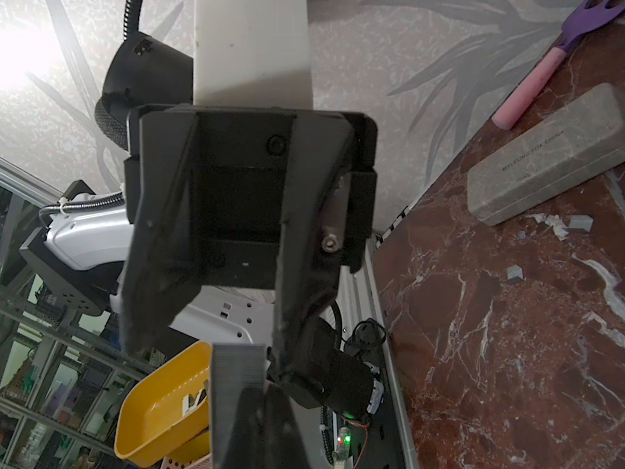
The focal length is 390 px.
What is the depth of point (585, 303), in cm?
31.7
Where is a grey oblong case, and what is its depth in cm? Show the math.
Pixel: (553, 157)
Endpoints: (535, 125), (567, 190)
Apparent size = sqrt((567 - 535)^2 + (190 - 125)^2) = 72 px
Real size: about 6.9 cm
Depth = focal length * real size / apparent size = 390 * 6.9 / 72 = 37.4 cm
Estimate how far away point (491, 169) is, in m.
0.45
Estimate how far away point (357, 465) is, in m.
0.45
